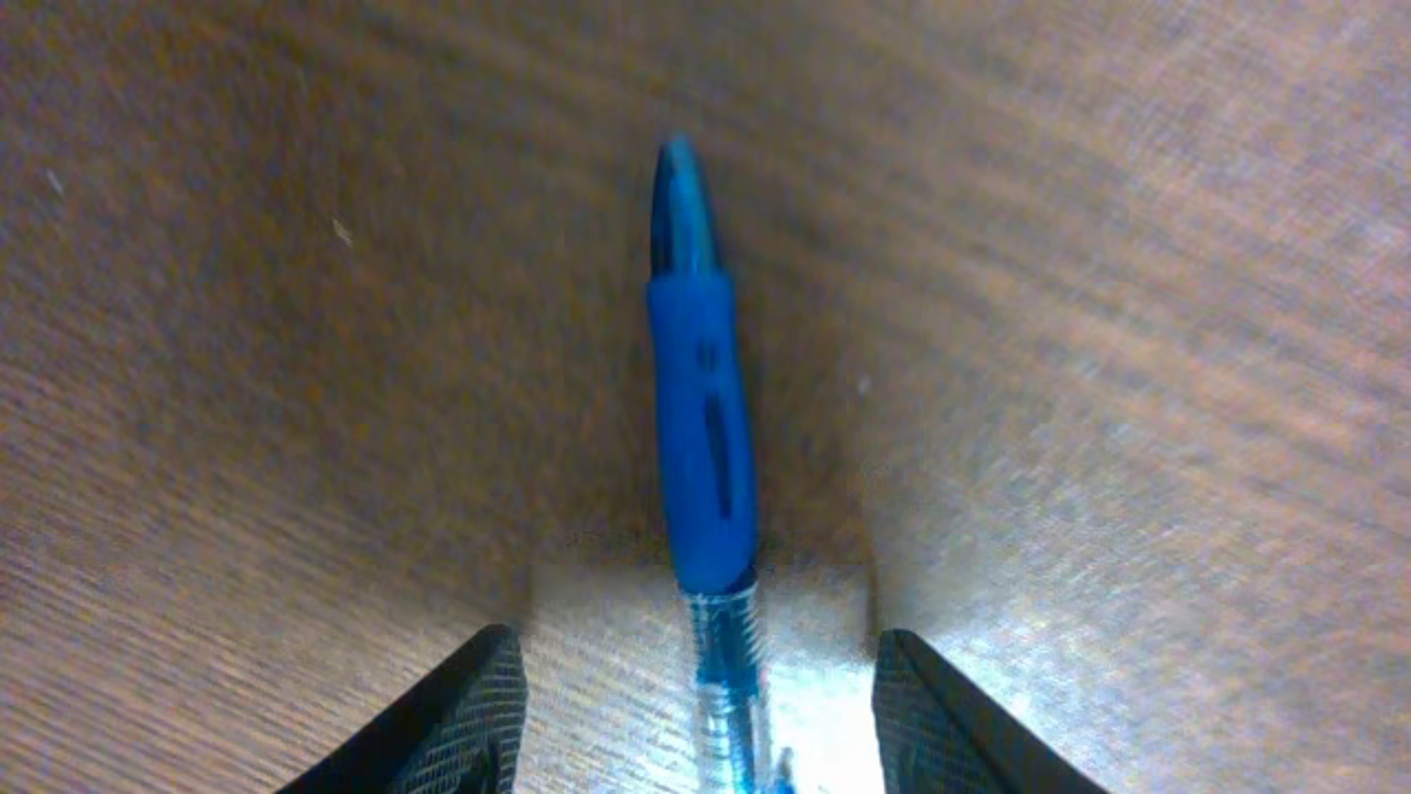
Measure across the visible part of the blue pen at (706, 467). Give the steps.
Physical size ≈ 1.2 cm
Edge pixels: (662, 472), (752, 462)
Apparent size = √((752 - 662)² + (472 - 462)²) = 91 px
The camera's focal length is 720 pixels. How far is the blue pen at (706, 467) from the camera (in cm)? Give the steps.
Distance from the camera = focal length × physical size / apparent size = 720 × 1.2 / 91 = 9.5 cm
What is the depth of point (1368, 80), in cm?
9.3
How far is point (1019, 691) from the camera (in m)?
0.102
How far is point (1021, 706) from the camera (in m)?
0.102
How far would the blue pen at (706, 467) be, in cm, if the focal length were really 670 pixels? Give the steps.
Distance from the camera = focal length × physical size / apparent size = 670 × 1.2 / 91 = 8.8 cm
